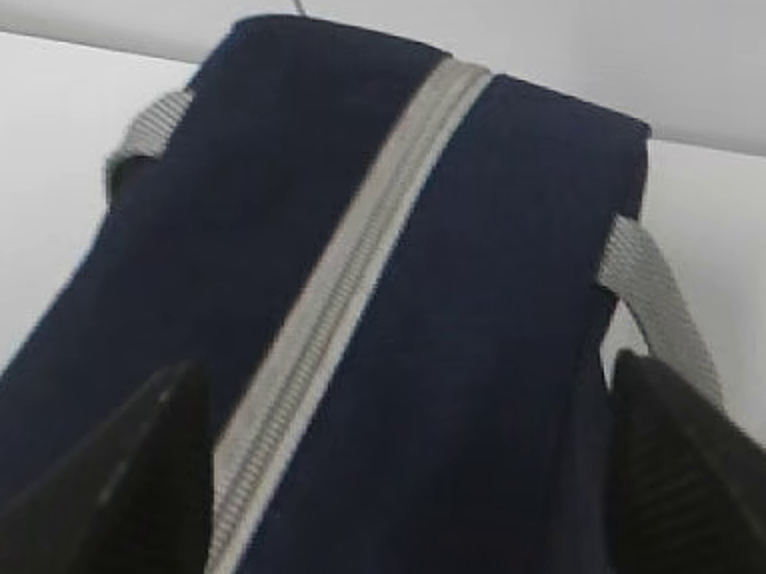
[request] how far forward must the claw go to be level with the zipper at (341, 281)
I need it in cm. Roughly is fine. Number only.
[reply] 10
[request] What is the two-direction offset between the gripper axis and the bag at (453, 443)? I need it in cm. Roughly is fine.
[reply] 1 to the right, then 5 down
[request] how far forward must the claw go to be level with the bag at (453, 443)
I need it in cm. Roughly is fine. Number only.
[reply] 6
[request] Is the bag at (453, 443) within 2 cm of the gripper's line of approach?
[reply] no
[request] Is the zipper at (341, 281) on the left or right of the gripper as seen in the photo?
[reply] left
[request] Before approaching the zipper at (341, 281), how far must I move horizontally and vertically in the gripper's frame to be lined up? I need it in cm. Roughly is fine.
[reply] 1 to the left, then 3 down
